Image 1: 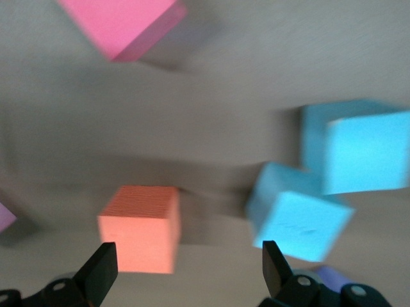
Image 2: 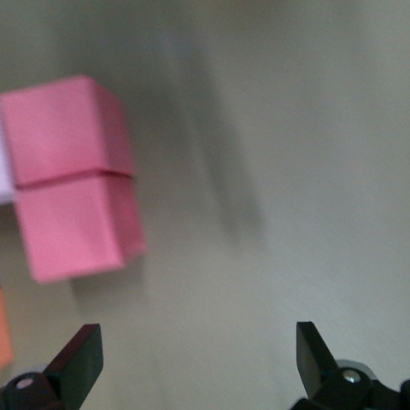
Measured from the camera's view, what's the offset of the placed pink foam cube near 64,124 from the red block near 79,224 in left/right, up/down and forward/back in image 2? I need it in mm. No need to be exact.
left by 9 millimetres, up by 63 millimetres and back by 2 millimetres
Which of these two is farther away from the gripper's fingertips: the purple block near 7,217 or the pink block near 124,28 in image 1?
the purple block
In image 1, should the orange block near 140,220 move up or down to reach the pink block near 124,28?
up
